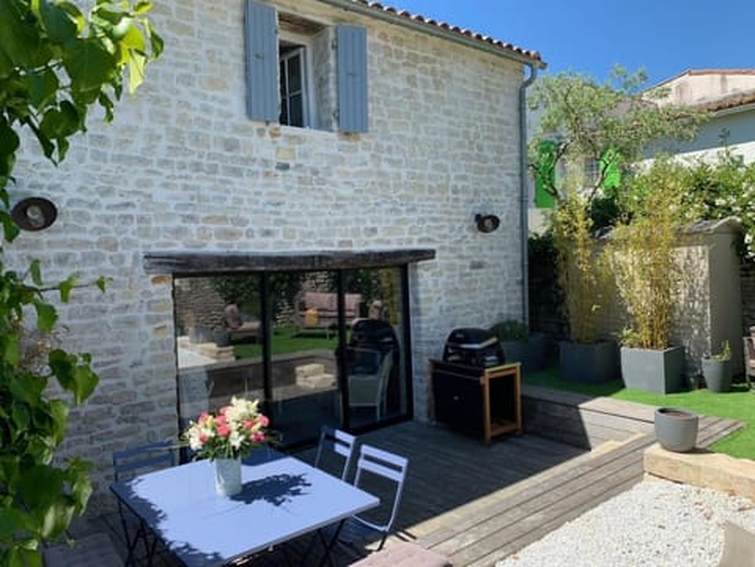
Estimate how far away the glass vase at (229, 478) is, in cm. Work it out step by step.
Edge pixels: (228, 458), (228, 497)
True size ≈ 26.4 cm
Apparent size = 497 - 458 = 39 px
Focal length ≈ 570 px
Distance from the camera = focal length × true size / apparent size = 570 × 26.4 / 39 = 385.8 cm
